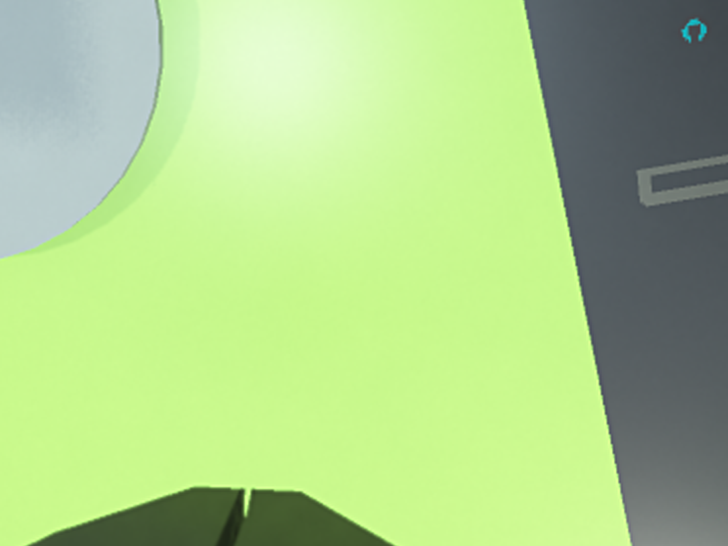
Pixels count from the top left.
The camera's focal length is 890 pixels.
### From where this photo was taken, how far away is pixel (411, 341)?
181 millimeters

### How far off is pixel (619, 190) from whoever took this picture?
176 millimeters

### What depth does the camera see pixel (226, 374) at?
181 millimeters

